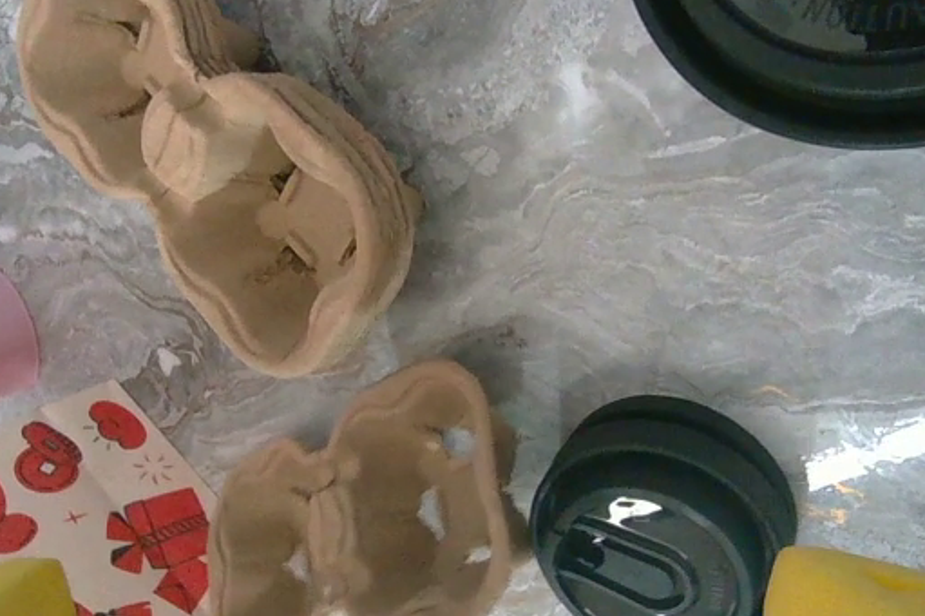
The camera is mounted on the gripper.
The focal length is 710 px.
> If the black coffee lid were pushed to the left in the image, would it end up nearer the photo's centre?
yes
> To blur out the black coffee lid for privacy, which half of the image should I blur, right or left?
right
